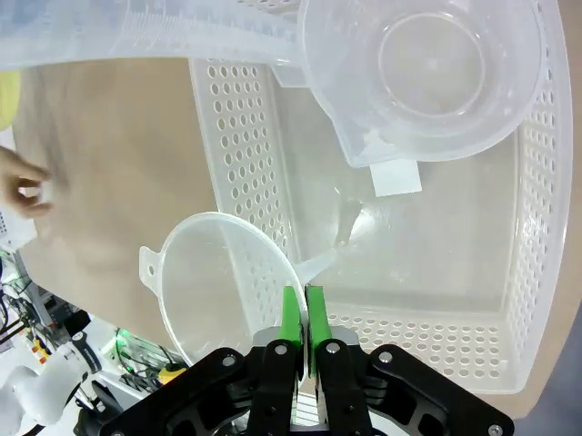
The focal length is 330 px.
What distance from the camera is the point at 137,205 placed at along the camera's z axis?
0.381 meters

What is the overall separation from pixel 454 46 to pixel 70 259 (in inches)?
26.96

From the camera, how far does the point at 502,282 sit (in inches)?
9.04

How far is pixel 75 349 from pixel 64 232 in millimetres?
419

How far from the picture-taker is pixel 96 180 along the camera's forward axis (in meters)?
0.404

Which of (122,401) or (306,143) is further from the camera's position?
(122,401)

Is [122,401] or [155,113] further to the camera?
[122,401]

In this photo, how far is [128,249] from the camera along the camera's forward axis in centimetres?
42.5

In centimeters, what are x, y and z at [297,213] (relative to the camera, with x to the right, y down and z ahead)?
(0.4, -0.8, 28.9)

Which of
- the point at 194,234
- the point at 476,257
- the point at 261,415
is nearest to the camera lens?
the point at 261,415

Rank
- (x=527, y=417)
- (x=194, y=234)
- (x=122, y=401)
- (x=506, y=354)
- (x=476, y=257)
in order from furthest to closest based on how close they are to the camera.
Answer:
1. (x=122, y=401)
2. (x=527, y=417)
3. (x=476, y=257)
4. (x=506, y=354)
5. (x=194, y=234)

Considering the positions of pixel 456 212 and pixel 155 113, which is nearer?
pixel 456 212

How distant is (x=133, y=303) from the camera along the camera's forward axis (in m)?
0.476

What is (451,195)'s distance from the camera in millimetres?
228

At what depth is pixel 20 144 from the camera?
0.504 metres

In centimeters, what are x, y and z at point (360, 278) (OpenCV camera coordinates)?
(6.0, 5.0, 28.7)

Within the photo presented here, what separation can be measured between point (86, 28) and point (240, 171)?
15.8cm

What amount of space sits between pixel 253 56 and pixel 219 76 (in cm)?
5.0

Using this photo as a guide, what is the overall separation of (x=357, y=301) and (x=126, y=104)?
1.086 ft

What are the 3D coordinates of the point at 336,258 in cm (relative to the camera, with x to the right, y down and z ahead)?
(3.8, 3.2, 29.0)

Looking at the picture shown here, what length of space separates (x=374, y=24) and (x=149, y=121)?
250 millimetres

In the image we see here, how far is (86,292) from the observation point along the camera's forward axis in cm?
55.7

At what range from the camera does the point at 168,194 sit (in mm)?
350
